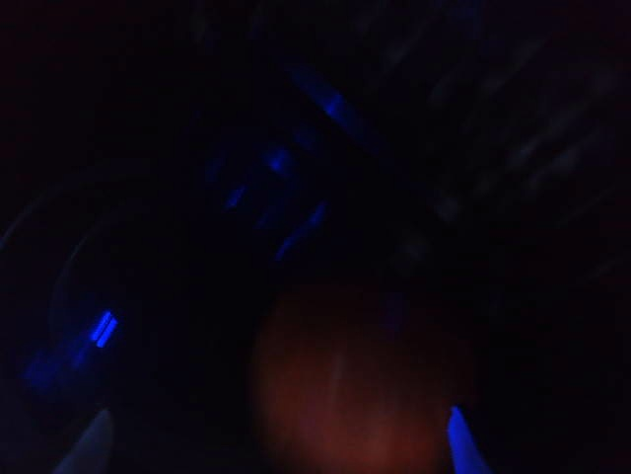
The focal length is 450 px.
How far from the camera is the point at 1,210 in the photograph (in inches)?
5.42

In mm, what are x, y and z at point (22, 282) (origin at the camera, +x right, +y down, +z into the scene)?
(-92, 15, 139)

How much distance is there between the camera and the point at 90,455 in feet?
0.264

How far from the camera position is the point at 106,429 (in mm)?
88

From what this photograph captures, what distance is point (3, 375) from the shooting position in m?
0.123

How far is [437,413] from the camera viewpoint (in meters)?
0.100

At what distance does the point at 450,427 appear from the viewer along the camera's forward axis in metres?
0.092

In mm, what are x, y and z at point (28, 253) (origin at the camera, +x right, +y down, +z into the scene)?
(-93, 6, 143)

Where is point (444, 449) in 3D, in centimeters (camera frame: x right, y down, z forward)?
(2.6, 4.5, 9.5)

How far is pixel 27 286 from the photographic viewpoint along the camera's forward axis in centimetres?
14.0

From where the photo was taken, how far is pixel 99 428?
8.5 cm

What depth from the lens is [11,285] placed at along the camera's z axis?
0.135 metres
